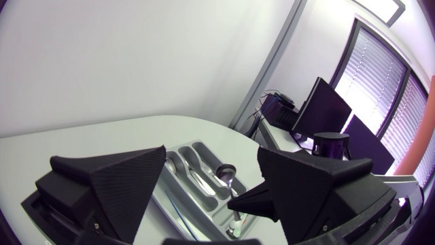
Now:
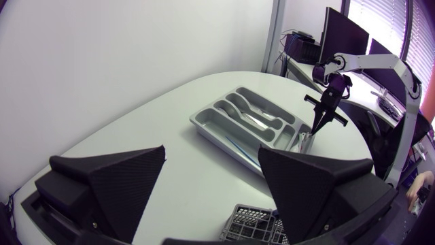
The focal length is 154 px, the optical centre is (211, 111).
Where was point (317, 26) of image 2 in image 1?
[301, 94]
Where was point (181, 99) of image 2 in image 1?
[134, 133]
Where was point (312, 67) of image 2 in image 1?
[283, 132]
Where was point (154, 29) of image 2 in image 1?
[132, 50]
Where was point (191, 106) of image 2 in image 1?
[141, 145]
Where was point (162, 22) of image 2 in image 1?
[143, 45]
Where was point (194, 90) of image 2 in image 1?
[152, 127]
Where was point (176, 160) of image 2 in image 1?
hidden
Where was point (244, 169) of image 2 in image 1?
[174, 230]
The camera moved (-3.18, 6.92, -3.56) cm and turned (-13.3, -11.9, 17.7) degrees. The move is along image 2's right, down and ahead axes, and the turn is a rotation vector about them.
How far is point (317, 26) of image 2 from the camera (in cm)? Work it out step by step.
Match in image 1: (301, 94)
Lens distortion: too large to triangulate
Depth by eye ≈ 137.6 cm
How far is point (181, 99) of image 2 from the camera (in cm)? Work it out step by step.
Match in image 1: (134, 133)
Lens distortion: too large to triangulate
Depth by eye ≈ 62.4 cm
